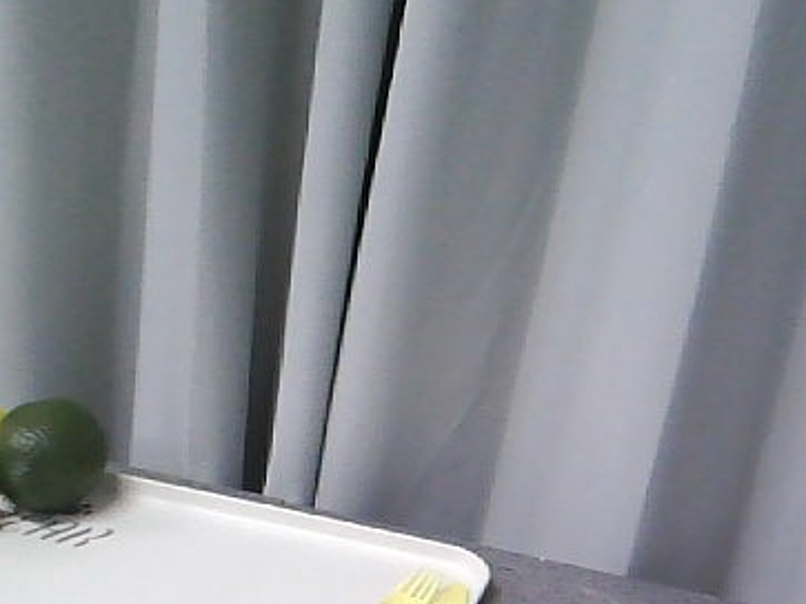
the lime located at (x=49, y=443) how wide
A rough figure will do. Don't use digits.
Seven centimetres

